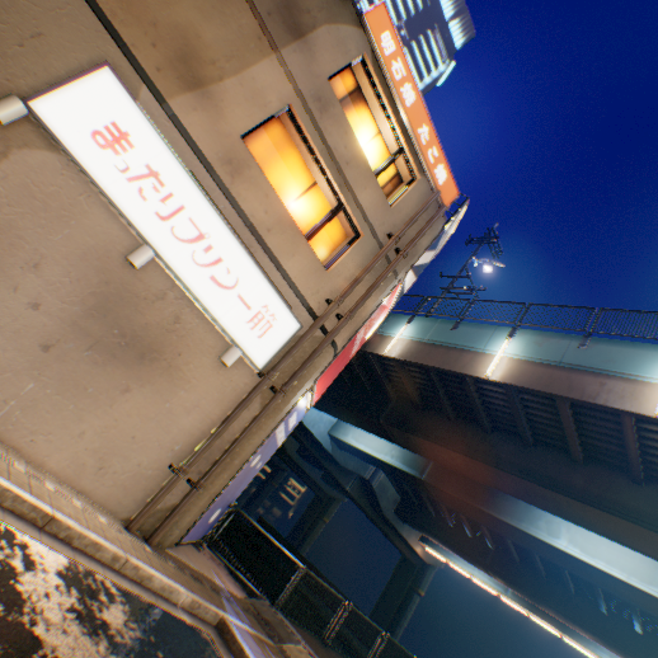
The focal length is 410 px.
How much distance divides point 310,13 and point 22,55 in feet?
19.9

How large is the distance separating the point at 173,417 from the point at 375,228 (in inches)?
275

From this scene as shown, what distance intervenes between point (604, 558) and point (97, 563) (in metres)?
18.1

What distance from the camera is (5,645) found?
12.0 ft

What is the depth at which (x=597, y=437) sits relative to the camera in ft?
41.3

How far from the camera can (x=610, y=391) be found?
1130cm

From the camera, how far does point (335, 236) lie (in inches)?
442

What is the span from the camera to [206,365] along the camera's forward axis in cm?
884

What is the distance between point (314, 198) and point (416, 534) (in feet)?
117

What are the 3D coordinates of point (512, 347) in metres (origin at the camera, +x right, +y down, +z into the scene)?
(6.70, 0.65, 14.37)

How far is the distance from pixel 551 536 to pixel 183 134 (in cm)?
2022

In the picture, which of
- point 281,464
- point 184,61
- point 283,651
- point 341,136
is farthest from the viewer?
point 281,464

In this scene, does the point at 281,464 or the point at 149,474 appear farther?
the point at 281,464

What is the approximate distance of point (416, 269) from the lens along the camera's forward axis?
14.2m

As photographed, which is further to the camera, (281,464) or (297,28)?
(281,464)

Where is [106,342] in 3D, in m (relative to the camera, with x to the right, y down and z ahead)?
(-3.98, 0.22, 7.66)

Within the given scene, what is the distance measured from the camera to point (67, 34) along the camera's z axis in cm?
671

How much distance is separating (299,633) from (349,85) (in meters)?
14.2

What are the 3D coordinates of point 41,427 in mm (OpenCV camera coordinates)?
(-4769, 1620, 7260)

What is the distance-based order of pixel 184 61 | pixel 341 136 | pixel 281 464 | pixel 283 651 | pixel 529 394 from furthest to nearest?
pixel 281 464
pixel 529 394
pixel 341 136
pixel 283 651
pixel 184 61

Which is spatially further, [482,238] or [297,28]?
[482,238]

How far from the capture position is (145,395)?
819cm

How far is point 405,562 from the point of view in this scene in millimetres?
41406
